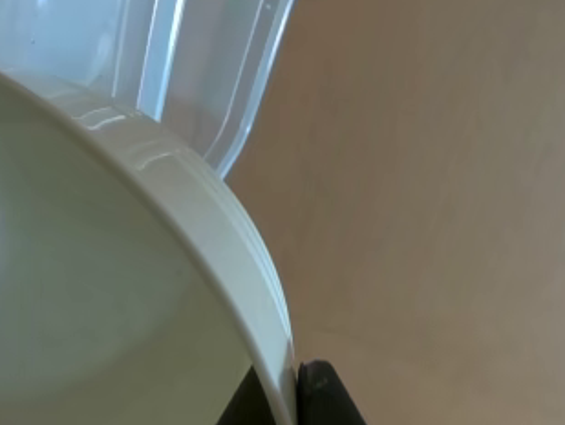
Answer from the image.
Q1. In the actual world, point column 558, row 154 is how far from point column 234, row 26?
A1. 402 millimetres

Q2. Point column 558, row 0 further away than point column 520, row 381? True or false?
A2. false

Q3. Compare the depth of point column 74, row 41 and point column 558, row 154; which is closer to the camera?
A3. point column 74, row 41

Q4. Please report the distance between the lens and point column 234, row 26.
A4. 350 millimetres

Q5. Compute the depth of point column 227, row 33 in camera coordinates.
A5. 354 millimetres

